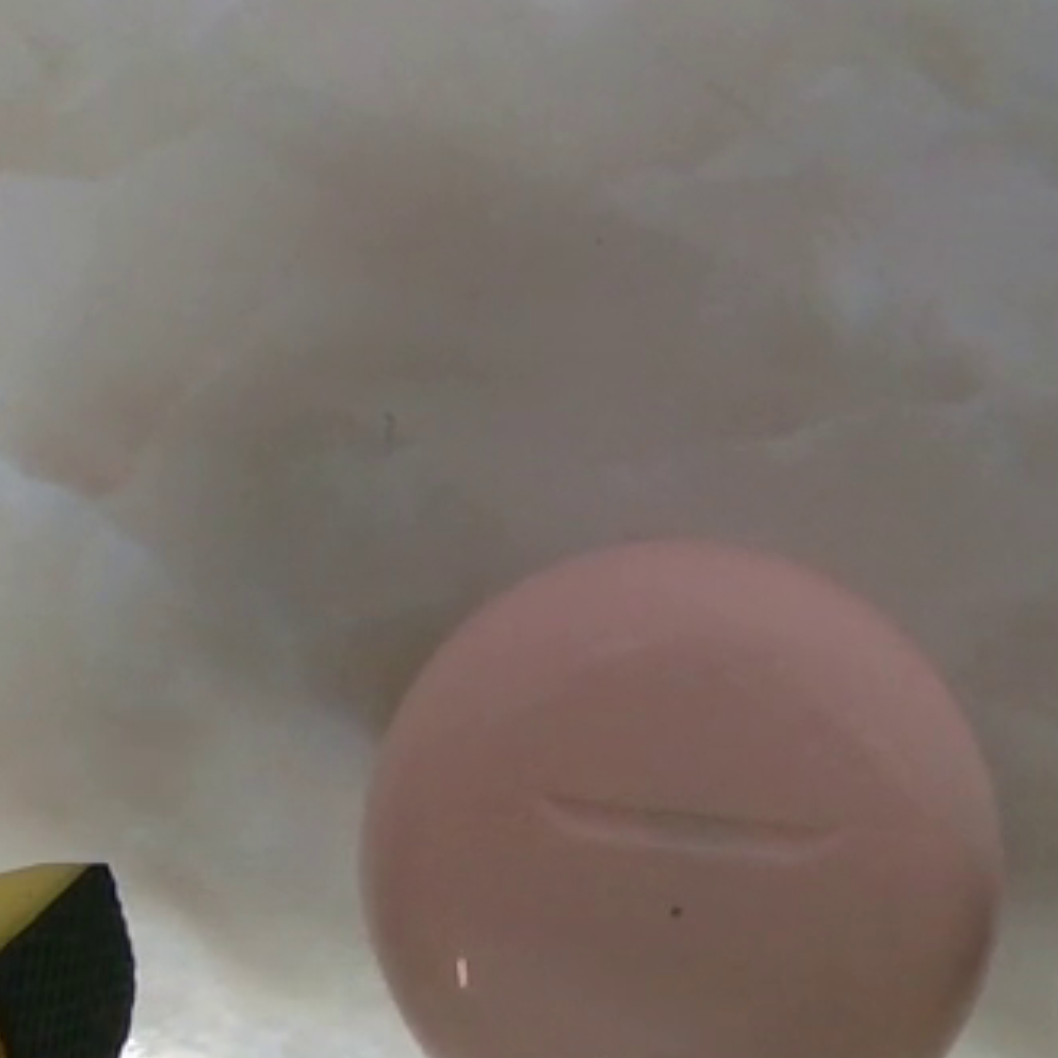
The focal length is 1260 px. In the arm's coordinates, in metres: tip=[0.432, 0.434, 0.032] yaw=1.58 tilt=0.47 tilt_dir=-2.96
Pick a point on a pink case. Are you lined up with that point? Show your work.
Pink case: at (682, 864)
Where the gripper would land: (603, 926)
Gap right in the picture ≈ 0.005 m
Gap up in the picture ≈ 0.006 m
Picture right, in the arm's axes = (cos(yaw), sin(yaw)) = (cos(1.58), sin(1.58)) = (-0.009, 1.000)
Picture up, in the arm's axes = (-sin(yaw), cos(yaw)) = (-1.000, -0.009)
Move = gap right * picture right + gap up * picture up = 0.005 * (-0.009, 1.000) + 0.006 * (-1.000, -0.009) = (-0.006, 0.005) m
New position = tip + move = (0.432, 0.434) + (-0.006, 0.005) = (0.426, 0.439) m
Length of the move = sqrt((-0.006)^2 + 0.005^2) = 0.008 m
Lined up (within 0.02 m)? 0.008 < 0.02, so yes
